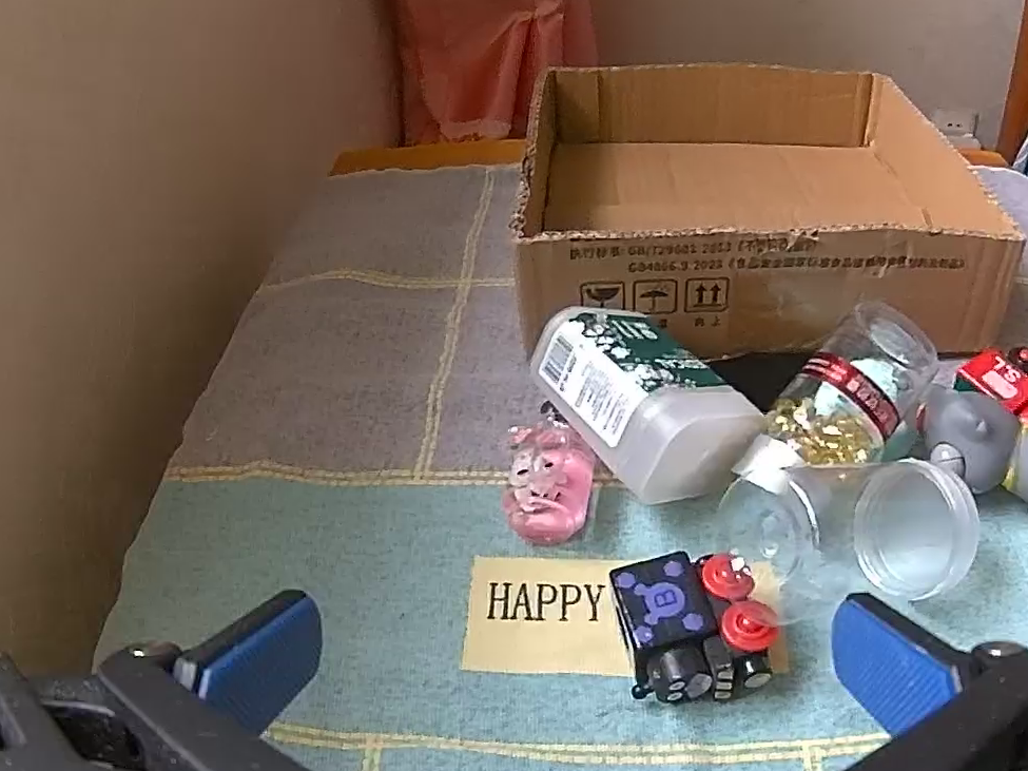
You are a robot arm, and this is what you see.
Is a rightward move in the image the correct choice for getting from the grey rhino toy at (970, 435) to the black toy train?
No.
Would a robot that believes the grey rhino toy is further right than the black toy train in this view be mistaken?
No.
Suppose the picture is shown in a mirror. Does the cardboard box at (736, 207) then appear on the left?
Yes.
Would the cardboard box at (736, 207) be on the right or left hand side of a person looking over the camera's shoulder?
Right.
